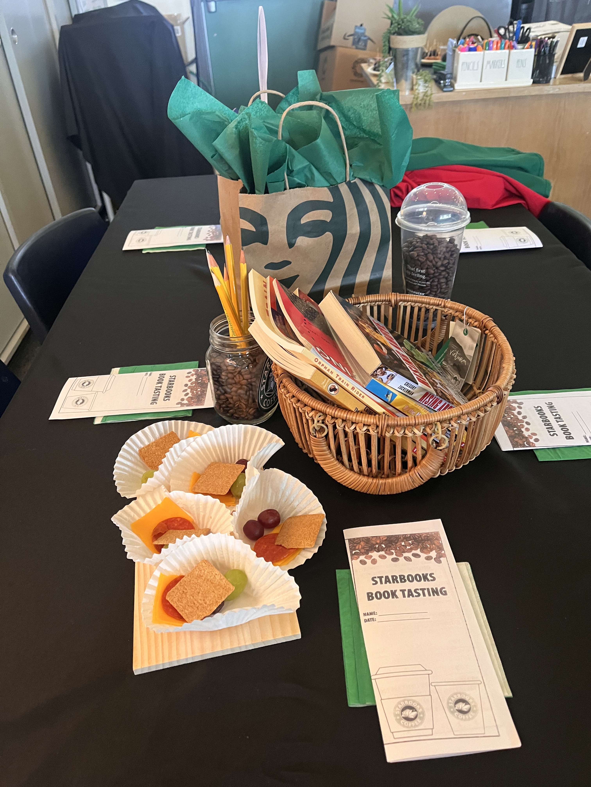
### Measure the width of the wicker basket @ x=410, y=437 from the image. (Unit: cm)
Around 26.0 cm, I'd say.

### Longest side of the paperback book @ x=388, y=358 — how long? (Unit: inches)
Maybe 8.0 in.

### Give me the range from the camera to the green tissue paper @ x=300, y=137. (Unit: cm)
Depth: 100.7 cm.

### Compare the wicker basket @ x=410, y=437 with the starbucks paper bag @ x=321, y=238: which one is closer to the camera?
Going with the wicker basket.

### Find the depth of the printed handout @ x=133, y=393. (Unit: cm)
Its depth is about 103.9 cm.

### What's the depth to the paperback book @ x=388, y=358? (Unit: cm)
Estimated at 85.0 cm.

